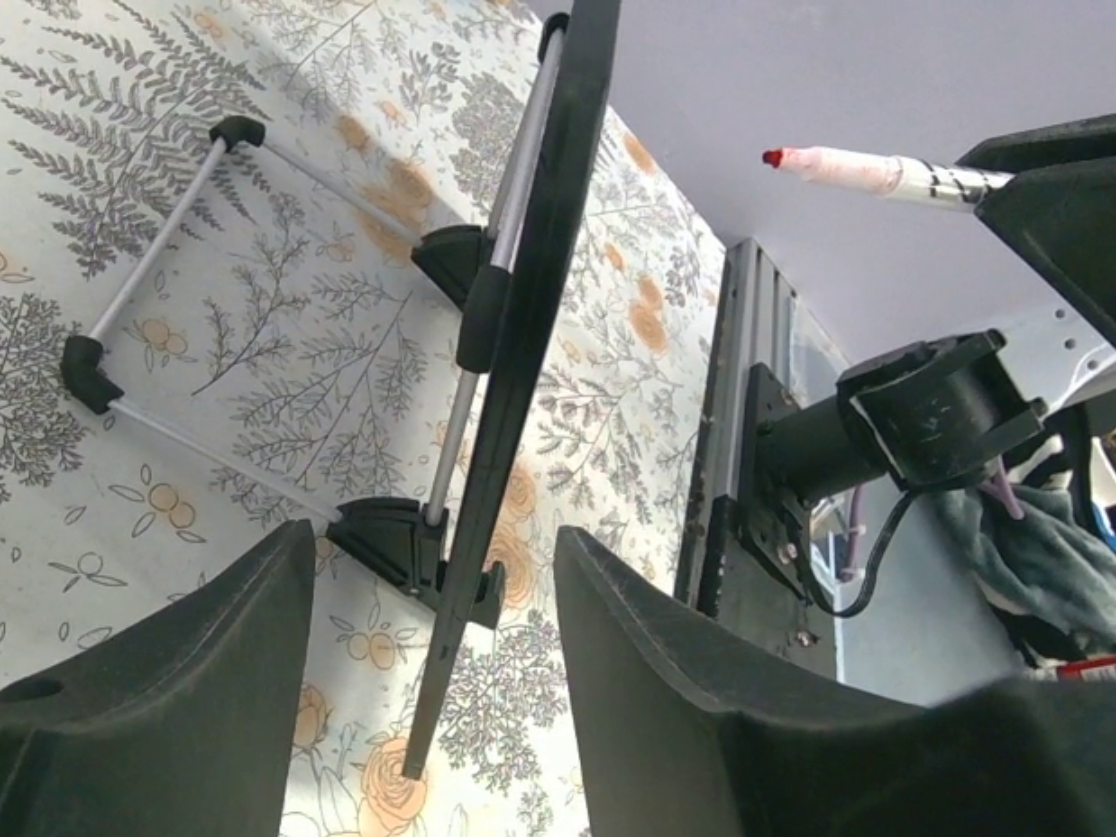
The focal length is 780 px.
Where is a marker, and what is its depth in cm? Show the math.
Location: (904, 179)
Edges: (763, 156), (991, 192)
Apparent size = √((991 - 763)² + (192 - 156)²) = 231 px
Real size ≈ 5.6 cm
Depth = focal length · real size / apparent size = 780 · 5.6 / 231 = 18.9 cm
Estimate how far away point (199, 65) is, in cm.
33.7
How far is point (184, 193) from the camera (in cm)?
28.8
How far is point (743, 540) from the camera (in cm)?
47.2
